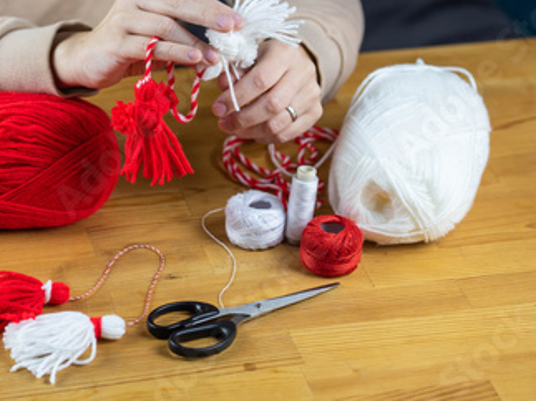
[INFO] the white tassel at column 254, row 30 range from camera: 100.5 cm
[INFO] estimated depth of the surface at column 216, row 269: 99.8 cm
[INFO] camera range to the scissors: 93.1 cm
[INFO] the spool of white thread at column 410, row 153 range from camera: 100.3 cm
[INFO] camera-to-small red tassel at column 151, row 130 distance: 99.4 cm
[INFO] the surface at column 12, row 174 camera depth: 99.4 cm
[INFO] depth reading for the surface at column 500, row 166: 113.9 cm
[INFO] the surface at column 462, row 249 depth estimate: 103.1 cm
